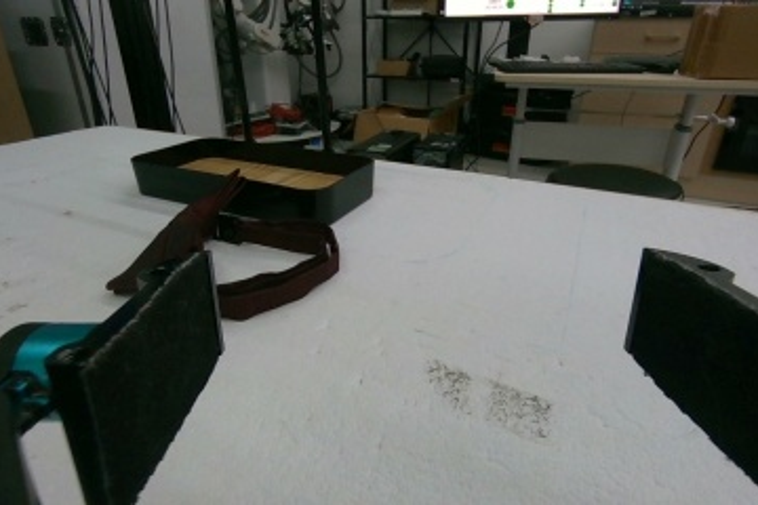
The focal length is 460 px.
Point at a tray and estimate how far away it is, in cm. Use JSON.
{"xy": [302, 194], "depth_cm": 31.9}
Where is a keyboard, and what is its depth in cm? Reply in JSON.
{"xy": [510, 66], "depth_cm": 146.3}
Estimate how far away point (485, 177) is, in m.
0.44
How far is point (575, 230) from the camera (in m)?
0.33
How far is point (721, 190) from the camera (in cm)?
214.0
